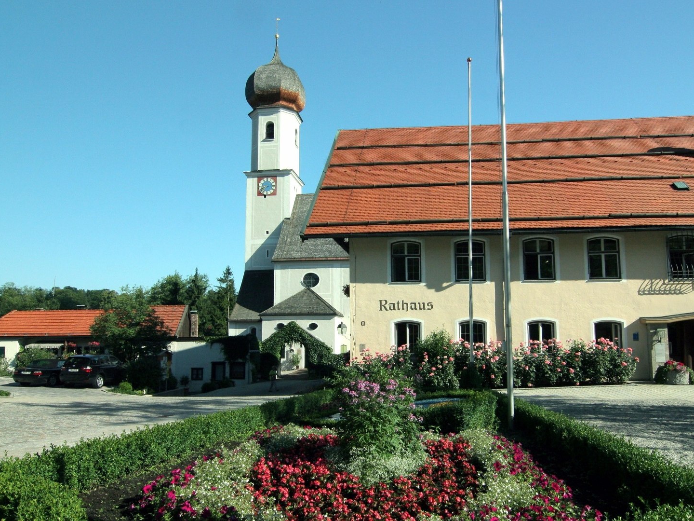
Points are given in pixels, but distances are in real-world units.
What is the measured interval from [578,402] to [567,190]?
33.0 ft

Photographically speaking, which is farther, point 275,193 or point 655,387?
point 275,193

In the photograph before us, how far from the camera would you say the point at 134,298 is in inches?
1546

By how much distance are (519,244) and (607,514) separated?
16.4 meters

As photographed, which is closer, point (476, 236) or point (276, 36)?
point (476, 236)

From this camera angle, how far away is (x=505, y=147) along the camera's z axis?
1449cm

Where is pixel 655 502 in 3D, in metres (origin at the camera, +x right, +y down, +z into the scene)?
(3.36, 2.63, 6.81)

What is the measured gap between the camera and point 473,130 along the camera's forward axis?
95.7 ft

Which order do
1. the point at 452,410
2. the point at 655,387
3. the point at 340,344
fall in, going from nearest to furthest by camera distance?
1. the point at 452,410
2. the point at 655,387
3. the point at 340,344

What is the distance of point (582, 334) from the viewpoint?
2248 centimetres

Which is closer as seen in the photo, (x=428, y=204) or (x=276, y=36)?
(x=428, y=204)

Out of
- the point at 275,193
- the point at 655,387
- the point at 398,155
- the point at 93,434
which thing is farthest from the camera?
the point at 275,193

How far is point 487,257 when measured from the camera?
2313cm

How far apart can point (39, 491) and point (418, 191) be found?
19.5 m

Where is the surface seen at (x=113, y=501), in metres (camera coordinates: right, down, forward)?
(-3.19, 3.29, 8.56)

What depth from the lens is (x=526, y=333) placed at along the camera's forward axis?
74.3 ft

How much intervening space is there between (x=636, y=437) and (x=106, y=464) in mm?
8978

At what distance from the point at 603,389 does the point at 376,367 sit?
41.5 feet

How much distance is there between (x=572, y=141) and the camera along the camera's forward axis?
27.4m

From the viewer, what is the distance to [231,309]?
258 ft

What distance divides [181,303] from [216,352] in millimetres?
36677

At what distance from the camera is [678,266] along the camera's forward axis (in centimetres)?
2240

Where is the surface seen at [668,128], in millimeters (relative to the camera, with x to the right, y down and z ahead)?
(14145, -5797, 27488)
